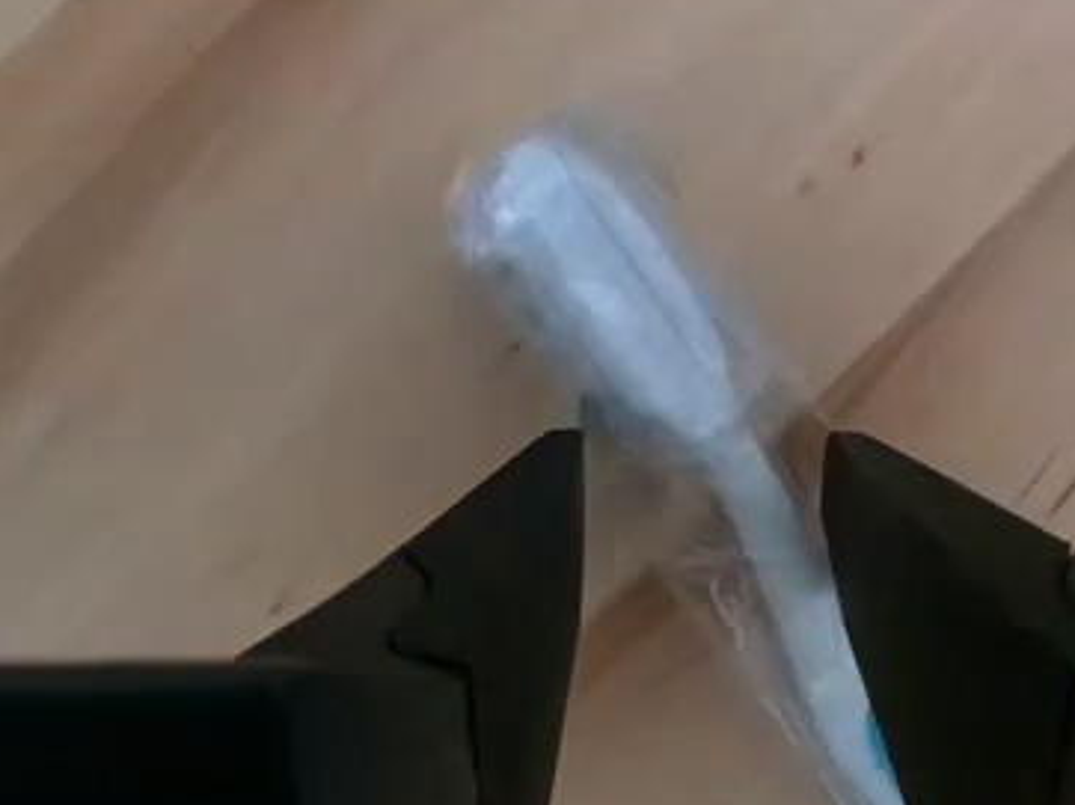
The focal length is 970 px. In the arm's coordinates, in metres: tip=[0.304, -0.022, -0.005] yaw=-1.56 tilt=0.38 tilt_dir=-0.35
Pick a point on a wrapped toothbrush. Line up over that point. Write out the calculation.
Wrapped toothbrush: at (613, 313)
Where the gripper would land: (707, 479)
Offset right in the picture: about -0.012 m
Offset up in the picture: about 0.019 m
Picture right, in the arm's axes = (cos(yaw), sin(yaw)) = (cos(-1.56), sin(-1.56)) = (0.011, -1.000)
Picture up, in the arm's axes = (-sin(yaw), cos(yaw)) = (1.000, 0.011)
Move = offset right * picture right + offset up * picture up = -0.012 * (0.011, -1.000) + 0.019 * (1.000, 0.011) = (0.019, 0.012) m
Target = tip + move = (0.304, -0.022) + (0.019, 0.012) = (0.323, -0.010) m
Length of the move = sqrt(0.019^2 + 0.012^2) = 0.022 m
Already lined up (within 0.02 m)? 0.022 >= 0.02, so no
